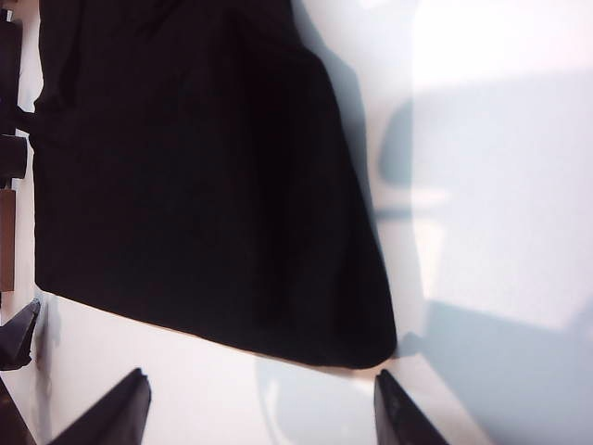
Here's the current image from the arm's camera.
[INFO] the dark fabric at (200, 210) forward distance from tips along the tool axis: 12.5 cm
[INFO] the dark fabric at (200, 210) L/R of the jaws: Left
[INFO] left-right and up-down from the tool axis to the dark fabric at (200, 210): Left 4.6 cm / down 2.8 cm
